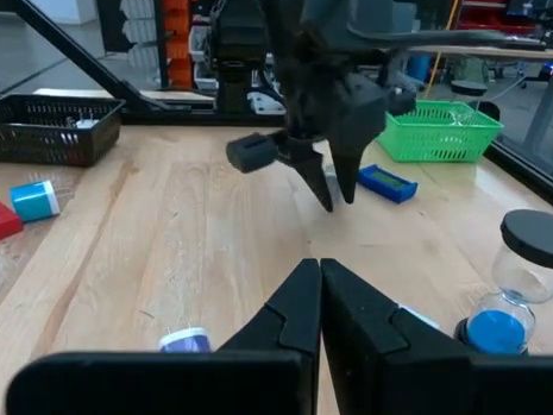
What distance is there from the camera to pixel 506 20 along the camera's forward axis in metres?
3.473

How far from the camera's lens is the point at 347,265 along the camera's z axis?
333 mm

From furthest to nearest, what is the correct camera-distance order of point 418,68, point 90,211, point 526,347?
point 418,68, point 90,211, point 526,347

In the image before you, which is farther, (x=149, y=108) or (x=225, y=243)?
(x=149, y=108)

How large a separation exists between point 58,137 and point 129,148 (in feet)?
0.323

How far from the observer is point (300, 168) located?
368mm

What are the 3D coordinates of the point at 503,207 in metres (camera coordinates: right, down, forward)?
(0.259, 0.000, 0.435)

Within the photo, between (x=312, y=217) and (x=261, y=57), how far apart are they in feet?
0.931

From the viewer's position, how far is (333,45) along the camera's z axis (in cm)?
24.9

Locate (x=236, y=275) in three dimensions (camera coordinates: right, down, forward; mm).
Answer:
(-33, 55, 315)

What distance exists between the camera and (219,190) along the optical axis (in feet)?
1.419

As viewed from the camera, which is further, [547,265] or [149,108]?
[149,108]

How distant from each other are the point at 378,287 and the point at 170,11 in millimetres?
2483

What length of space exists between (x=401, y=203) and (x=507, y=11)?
396.8 cm

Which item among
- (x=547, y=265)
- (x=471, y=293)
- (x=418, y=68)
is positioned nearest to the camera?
(x=547, y=265)

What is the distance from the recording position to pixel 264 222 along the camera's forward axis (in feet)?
1.252

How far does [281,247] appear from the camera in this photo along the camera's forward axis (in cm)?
34.9

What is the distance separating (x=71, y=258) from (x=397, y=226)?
0.302m

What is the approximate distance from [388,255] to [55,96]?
0.478 metres

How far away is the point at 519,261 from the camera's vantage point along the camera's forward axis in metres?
0.215

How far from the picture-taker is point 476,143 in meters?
0.516

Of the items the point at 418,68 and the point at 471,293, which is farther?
the point at 418,68

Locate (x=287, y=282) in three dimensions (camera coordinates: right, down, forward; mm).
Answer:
(2, 17, 87)
